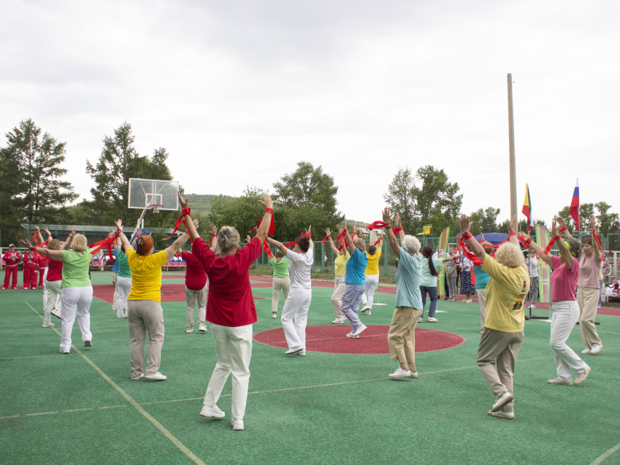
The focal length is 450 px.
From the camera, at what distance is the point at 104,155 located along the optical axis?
55302 mm

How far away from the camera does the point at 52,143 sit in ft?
189

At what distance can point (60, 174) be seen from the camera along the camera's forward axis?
57.7m

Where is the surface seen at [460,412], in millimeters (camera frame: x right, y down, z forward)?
(1629, 1946, 4885)

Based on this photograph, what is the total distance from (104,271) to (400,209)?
157ft

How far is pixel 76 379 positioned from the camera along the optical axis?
238 inches

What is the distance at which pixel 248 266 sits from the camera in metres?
4.46

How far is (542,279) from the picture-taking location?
13.9m

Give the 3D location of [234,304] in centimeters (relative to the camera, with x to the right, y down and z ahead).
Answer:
(-72, 68, 431)

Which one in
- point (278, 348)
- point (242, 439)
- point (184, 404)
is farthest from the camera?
point (278, 348)

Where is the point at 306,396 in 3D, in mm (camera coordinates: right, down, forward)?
(-44, 1966, 5422)

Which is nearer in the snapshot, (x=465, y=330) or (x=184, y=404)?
(x=184, y=404)

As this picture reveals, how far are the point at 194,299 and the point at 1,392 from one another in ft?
15.1

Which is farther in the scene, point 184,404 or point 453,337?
point 453,337

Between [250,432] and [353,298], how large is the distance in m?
5.30

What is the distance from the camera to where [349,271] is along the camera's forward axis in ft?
31.3

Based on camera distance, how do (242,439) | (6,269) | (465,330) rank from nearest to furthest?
1. (242,439)
2. (465,330)
3. (6,269)

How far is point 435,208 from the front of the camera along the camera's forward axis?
72.0 m

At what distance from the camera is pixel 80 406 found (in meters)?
4.95

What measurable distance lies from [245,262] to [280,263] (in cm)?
691

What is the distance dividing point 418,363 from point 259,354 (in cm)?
264

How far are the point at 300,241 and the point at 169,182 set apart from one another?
24461 mm

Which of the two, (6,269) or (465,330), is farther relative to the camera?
(6,269)
